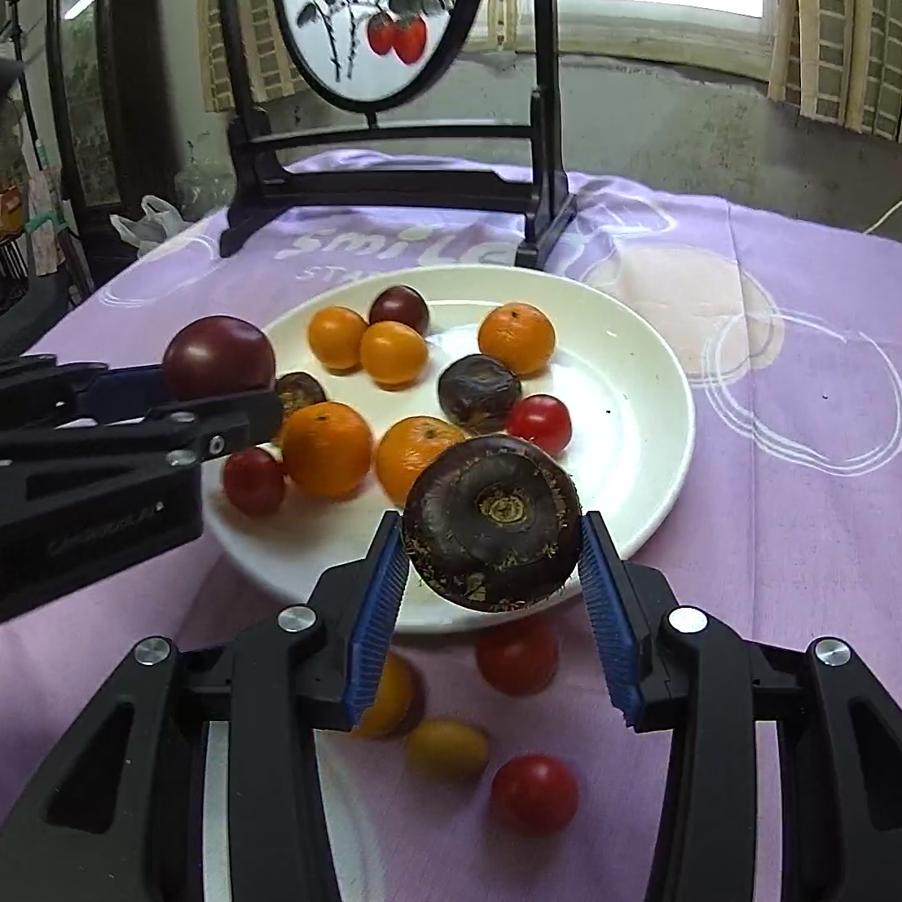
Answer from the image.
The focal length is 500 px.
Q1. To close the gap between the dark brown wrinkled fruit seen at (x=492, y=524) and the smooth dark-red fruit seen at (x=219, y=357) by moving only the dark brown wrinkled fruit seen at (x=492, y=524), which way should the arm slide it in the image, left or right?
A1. left

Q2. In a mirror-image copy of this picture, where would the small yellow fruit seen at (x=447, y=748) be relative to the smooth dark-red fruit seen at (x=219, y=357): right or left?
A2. left

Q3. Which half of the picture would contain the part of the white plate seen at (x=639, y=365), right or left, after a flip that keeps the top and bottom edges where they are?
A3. left

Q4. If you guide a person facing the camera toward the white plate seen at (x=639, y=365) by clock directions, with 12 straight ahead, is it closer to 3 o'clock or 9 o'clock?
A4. 9 o'clock

